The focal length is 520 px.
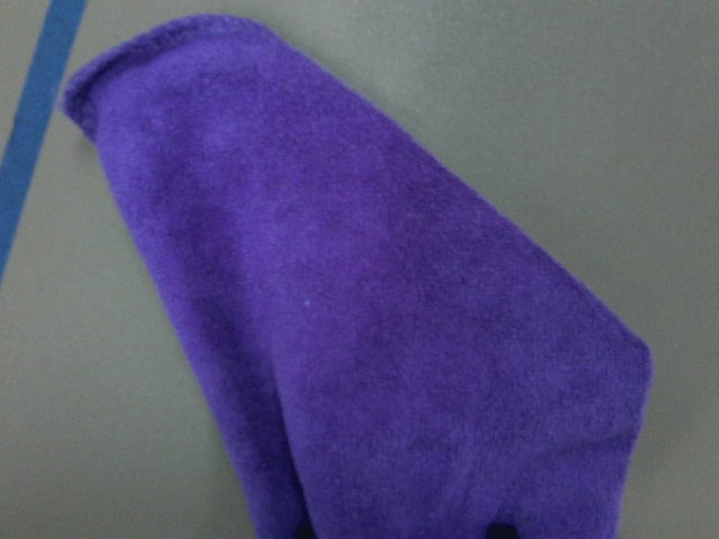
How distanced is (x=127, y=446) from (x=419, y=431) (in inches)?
3.34

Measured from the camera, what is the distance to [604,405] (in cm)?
13.9

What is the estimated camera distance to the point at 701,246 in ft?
0.483

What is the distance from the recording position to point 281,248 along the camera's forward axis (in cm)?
13.8

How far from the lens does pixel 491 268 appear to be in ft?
0.462

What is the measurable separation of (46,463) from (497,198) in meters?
0.151

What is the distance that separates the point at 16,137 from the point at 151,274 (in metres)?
0.056

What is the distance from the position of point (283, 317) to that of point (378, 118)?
0.060 meters

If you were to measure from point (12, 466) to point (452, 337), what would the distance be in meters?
0.132

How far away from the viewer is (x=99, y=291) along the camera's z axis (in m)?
0.149

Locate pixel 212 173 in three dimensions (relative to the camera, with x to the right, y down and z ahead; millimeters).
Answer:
(-40, -25, 140)

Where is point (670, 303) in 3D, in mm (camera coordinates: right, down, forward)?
(88, 10, 148)

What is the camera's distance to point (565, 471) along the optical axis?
13.9 centimetres

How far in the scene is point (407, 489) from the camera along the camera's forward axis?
0.133 meters

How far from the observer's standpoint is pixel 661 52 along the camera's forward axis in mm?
144

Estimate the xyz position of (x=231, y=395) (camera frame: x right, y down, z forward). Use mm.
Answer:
(-35, 35, 140)

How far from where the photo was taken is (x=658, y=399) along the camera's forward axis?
150mm

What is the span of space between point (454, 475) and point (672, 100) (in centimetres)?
11.9
